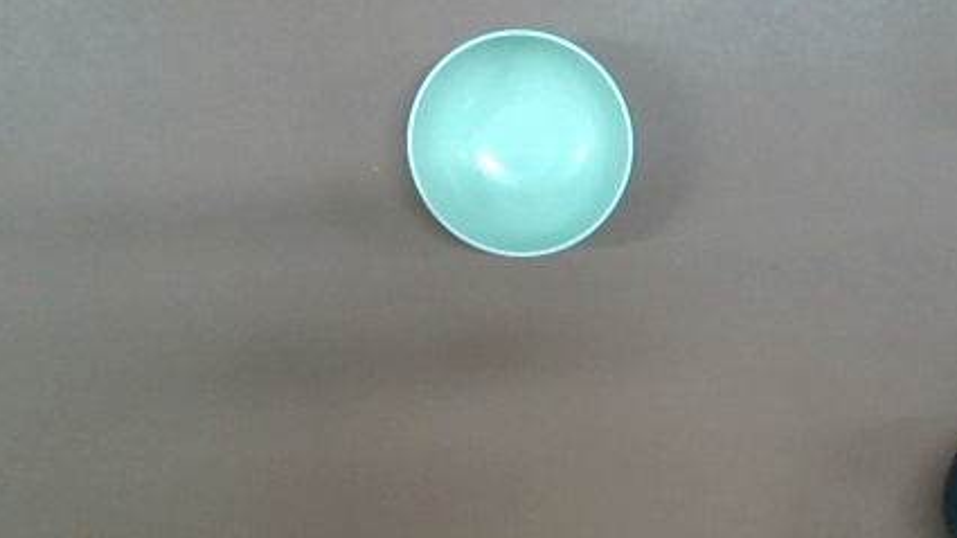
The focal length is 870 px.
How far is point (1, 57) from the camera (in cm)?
56.6
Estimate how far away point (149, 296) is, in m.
0.61
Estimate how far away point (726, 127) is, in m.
0.57
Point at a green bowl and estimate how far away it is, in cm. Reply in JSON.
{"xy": [521, 133], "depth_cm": 56.9}
